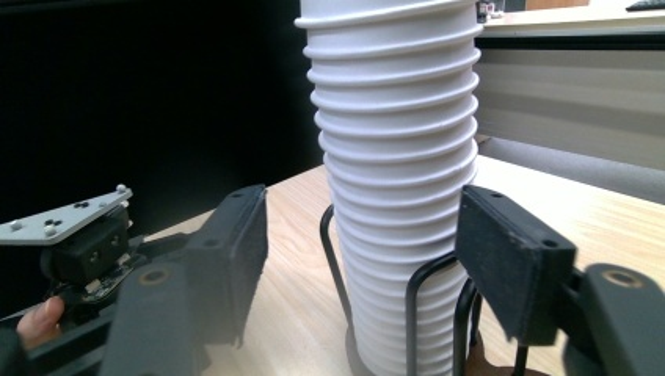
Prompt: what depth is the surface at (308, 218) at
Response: About 47.7 centimeters from the camera.

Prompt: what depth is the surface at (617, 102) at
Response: About 119.4 centimeters from the camera.

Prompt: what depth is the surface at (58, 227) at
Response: About 21.9 centimeters from the camera.

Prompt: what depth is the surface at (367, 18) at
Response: About 13.4 centimeters from the camera.

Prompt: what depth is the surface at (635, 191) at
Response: About 135.7 centimeters from the camera.

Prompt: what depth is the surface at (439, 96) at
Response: About 15.0 centimeters from the camera.

